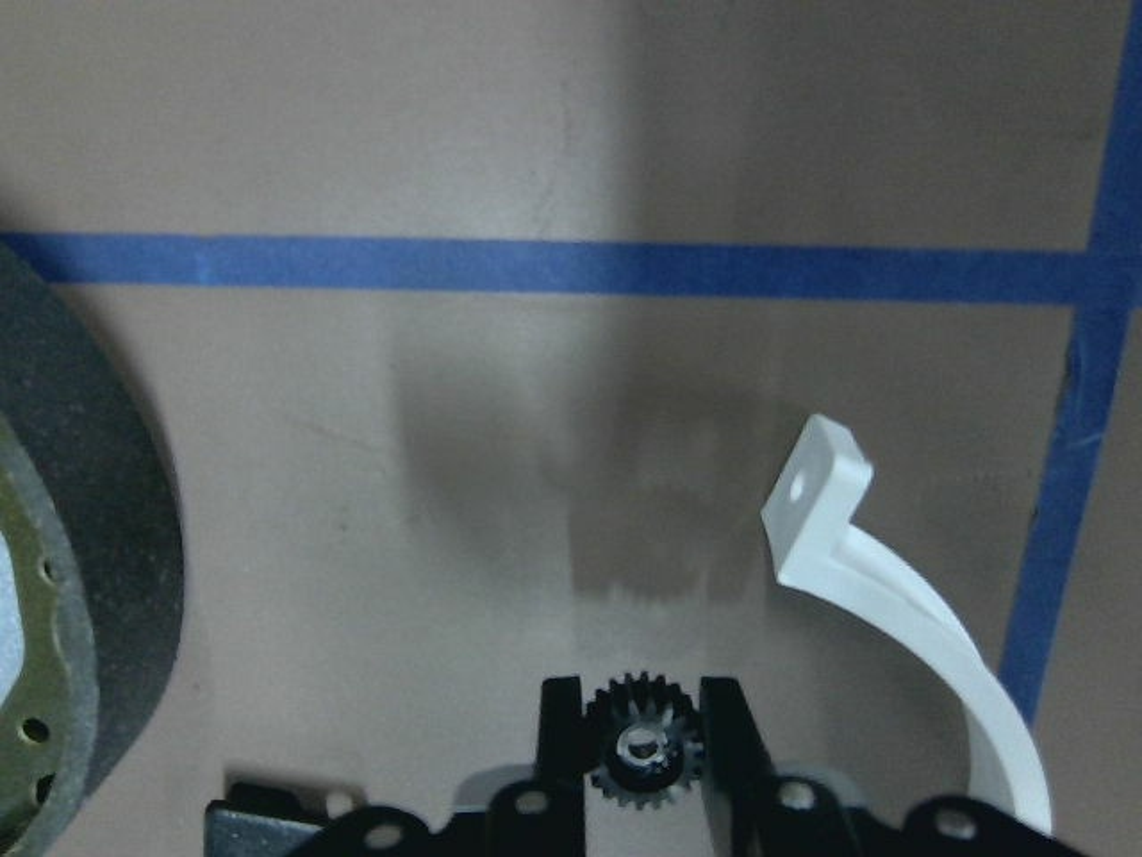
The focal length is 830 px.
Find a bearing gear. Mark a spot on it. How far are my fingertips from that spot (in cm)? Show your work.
Where the fingertips would meet: at (640, 728), depth ≈ 16.0 cm
Bearing gear: at (639, 722), depth ≈ 14.0 cm
Ahead = object depth - fingertip depth = 14.0 - 16.0 = -2.0 cm
Right of the fingertips ≈ -0.2 cm
Down from the fingertips ≈ -0.8 cm
Distance = √(ahead² + right² + down²) = √((-2.0)² + (-0.2)² + (-0.8)²) = 2.2 cm
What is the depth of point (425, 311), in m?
0.161
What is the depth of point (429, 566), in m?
0.180
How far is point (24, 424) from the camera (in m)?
0.142
